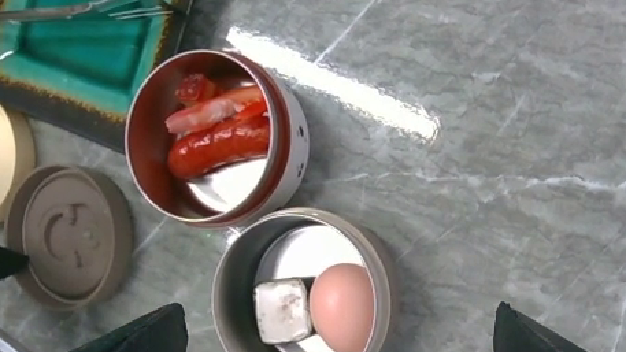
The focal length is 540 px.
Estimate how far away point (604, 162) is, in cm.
32.2
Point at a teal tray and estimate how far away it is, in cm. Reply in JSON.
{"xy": [73, 76], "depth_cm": 42.4}
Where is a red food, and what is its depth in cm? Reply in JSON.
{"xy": [240, 139], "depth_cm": 35.5}
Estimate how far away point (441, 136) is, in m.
0.351
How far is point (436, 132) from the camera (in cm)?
35.2
